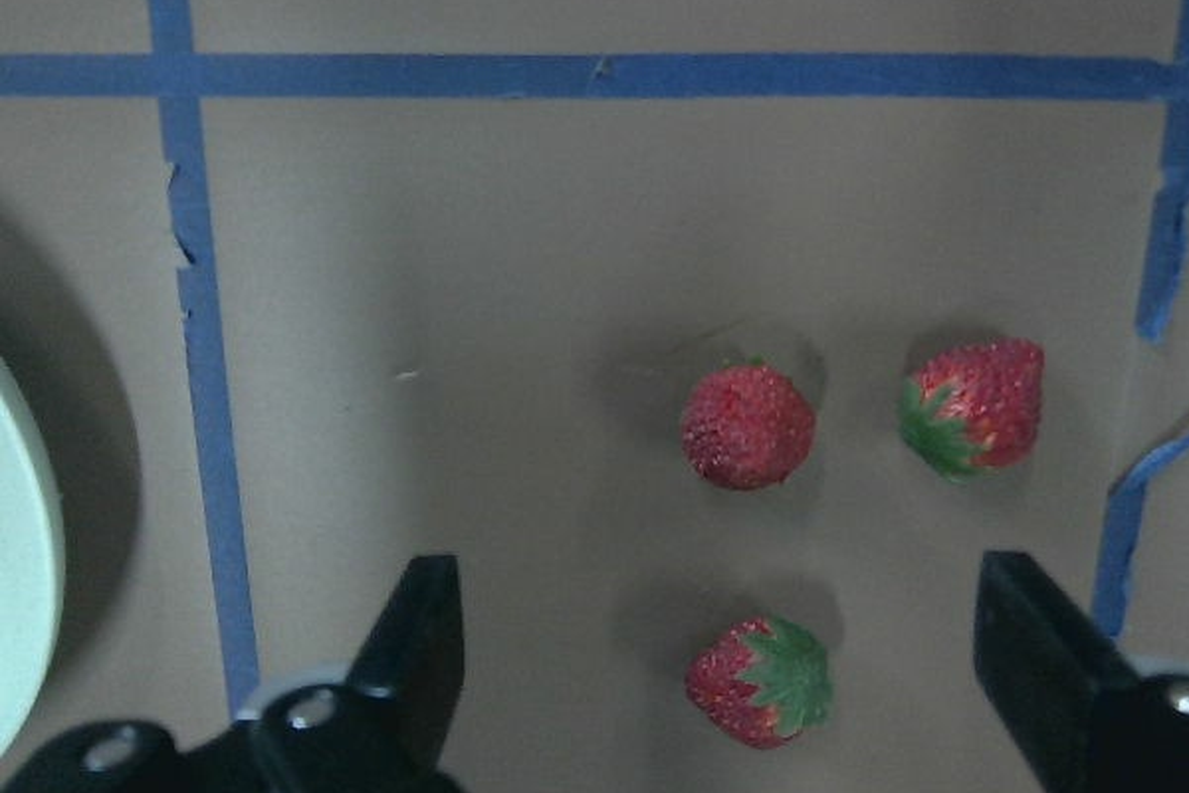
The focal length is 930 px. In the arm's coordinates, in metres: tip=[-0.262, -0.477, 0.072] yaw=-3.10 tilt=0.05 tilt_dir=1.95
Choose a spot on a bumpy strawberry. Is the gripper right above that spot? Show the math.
Bumpy strawberry: pixel (972, 407)
Where the gripper would land: (701, 469)
Offset right in the picture ≈ 0.061 m
Offset up in the picture ≈ 0.014 m
Picture right, in the arm's axes = (cos(yaw), sin(yaw)) = (cos(-3.10), sin(-3.10)) = (-0.999, -0.042)
Picture up, in the arm's axes = (-sin(yaw), cos(yaw)) = (0.042, -0.999)
Move = offset right · picture right + offset up · picture up = 0.061 · (-0.999, -0.042) + 0.014 · (0.042, -0.999) = (-0.060, -0.017) m
New position = tip + move = (-0.262, -0.477) + (-0.060, -0.017) = (-0.322, -0.494) m
Length of the move = √((-0.060)² + (-0.017)²) = 0.062 m
Lined up (within 0.02 m)? 0.062 ≥ 0.02, so no
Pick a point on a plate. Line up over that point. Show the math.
Plate: pixel (32, 556)
Where the gripper would land: (701, 469)
Offset right in the picture ≈ -0.166 m
Offset up in the picture ≈ -0.023 m
Picture right, in the arm's axes = (cos(yaw), sin(yaw)) = (cos(-3.10), sin(-3.10)) = (-0.999, -0.042)
Picture up, in the arm's axes = (-sin(yaw), cos(yaw)) = (0.042, -0.999)
Move = offset right · picture right + offset up · picture up = -0.166 · (-0.999, -0.042) + (-0.023) · (0.042, -0.999) = (0.165, 0.030) m
New position = tip + move = (-0.262, -0.477) + (0.165, 0.030) = (-0.097, -0.447) m
Length of the move = √(0.165² + 0.030²) = 0.168 m
Lined up before moving (within 0.02 m)? 0.168 ≥ 0.02, so no
